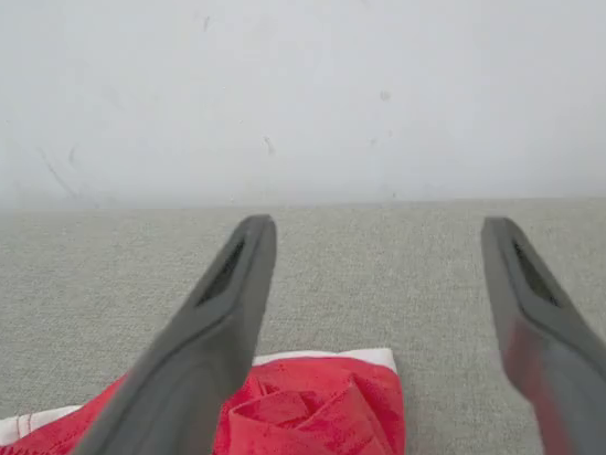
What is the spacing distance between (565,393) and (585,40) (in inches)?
16.95

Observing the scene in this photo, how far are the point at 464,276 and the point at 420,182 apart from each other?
0.231m

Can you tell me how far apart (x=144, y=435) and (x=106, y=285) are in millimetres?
328

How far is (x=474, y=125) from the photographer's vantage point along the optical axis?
48.4 cm

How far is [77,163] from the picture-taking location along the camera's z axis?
0.641m

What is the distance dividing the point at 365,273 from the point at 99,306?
6.50 inches

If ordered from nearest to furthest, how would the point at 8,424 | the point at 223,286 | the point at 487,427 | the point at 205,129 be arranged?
1. the point at 223,286
2. the point at 487,427
3. the point at 8,424
4. the point at 205,129

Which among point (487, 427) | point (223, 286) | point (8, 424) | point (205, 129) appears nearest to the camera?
point (223, 286)

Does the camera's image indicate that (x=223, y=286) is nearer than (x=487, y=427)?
Yes

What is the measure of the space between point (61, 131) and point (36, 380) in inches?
14.63

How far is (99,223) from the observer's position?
47.6cm

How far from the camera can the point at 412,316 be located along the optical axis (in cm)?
30.2

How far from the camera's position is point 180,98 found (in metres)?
0.551

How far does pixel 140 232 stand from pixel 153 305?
0.352 feet

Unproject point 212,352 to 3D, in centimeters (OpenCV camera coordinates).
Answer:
(-1.3, 1.8, 8.6)

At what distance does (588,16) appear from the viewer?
0.397 meters

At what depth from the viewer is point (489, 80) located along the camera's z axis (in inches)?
17.86

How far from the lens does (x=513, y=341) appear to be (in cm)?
8.3

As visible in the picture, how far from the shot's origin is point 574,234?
0.342 meters

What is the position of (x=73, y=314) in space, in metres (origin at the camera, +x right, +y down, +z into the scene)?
(-0.139, 0.051, 0.363)

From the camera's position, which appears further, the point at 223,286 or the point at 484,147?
the point at 484,147

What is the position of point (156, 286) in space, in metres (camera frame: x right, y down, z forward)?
(-0.093, 0.036, 0.372)

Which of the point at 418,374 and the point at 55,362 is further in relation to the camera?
the point at 55,362
